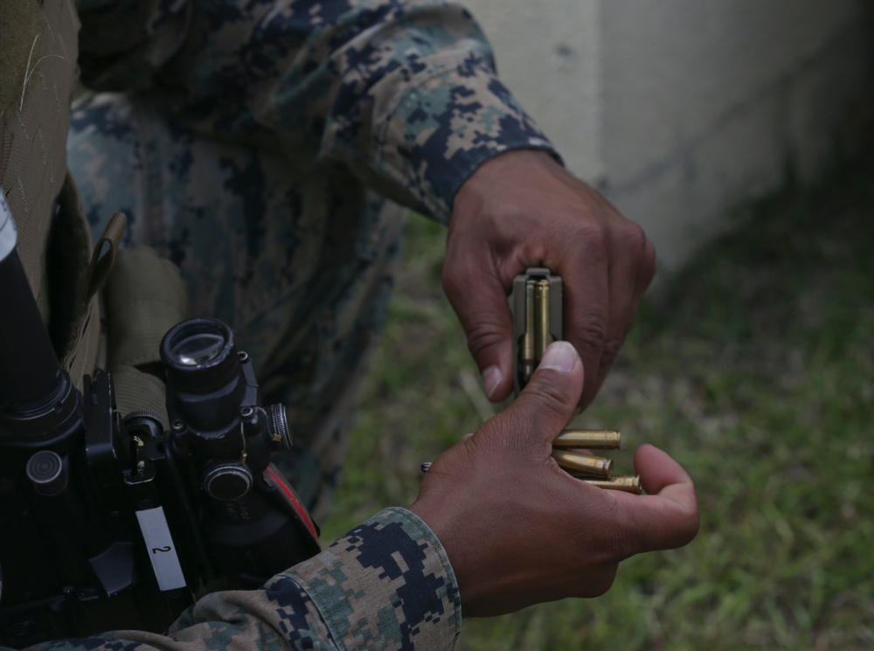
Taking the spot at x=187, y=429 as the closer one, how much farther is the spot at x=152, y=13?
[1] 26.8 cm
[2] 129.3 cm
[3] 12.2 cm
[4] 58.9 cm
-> [1] 26.8 cm
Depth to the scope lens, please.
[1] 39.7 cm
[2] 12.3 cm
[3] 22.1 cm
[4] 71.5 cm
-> [4] 71.5 cm
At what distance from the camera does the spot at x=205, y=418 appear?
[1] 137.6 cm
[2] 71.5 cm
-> [2] 71.5 cm
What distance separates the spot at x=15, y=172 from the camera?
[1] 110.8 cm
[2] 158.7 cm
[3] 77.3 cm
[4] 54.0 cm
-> [3] 77.3 cm
